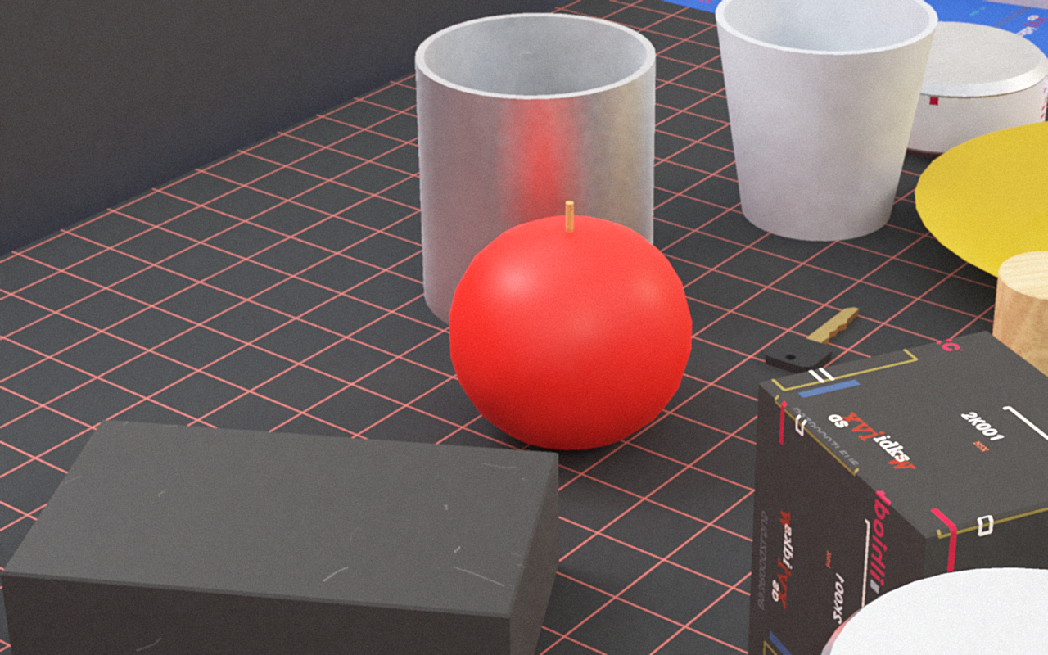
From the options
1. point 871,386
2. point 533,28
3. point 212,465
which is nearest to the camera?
point 871,386

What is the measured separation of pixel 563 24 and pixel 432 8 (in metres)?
0.268

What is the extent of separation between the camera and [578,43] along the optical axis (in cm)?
86.3

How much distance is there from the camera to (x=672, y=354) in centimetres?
73.5

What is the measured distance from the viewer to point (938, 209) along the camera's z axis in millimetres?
881

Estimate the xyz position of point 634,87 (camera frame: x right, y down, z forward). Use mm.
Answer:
(39, -85, 803)

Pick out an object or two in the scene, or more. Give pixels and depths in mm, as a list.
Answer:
- cup (822, 108): 869 mm

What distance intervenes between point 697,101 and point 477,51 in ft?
0.666

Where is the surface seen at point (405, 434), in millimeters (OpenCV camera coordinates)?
(-41, 37, 773)

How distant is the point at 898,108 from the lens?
0.880 m

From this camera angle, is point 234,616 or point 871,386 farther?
point 234,616

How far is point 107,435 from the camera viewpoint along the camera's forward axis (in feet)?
2.277

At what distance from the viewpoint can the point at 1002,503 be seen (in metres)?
0.503

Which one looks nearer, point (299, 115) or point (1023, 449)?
point (1023, 449)

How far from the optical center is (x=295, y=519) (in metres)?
0.650

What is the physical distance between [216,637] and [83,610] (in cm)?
3.8

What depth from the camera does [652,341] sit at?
727 millimetres

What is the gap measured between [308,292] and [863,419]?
37.3 cm
